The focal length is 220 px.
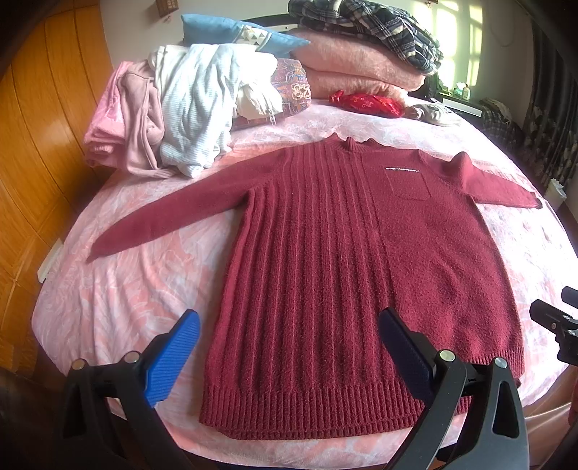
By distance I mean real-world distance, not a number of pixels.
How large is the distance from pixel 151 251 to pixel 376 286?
1.283 ft

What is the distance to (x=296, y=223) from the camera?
352 mm

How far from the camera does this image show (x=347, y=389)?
20.0 cm

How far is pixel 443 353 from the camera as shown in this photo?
2.50 inches

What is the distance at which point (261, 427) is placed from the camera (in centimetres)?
17.4

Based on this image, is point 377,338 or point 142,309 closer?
point 377,338

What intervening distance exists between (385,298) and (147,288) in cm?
36.8

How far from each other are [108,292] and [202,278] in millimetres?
216

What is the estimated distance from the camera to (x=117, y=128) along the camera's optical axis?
0.417 metres

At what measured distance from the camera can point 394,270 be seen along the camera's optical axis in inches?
11.28

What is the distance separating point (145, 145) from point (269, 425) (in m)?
0.649

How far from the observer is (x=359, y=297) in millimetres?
270

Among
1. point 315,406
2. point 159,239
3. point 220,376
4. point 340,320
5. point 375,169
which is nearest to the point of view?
point 315,406

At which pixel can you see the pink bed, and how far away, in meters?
(108, 289), 0.319 meters

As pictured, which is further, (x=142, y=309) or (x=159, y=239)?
(x=159, y=239)

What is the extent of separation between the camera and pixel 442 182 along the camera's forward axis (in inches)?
15.48

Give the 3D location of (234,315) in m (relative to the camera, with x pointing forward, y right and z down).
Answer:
(0.271, -0.069, 0.090)

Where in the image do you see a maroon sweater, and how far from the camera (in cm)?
(325, 253), 31.4 cm

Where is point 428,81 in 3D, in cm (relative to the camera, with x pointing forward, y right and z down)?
(76.6, 75.5, -88.4)
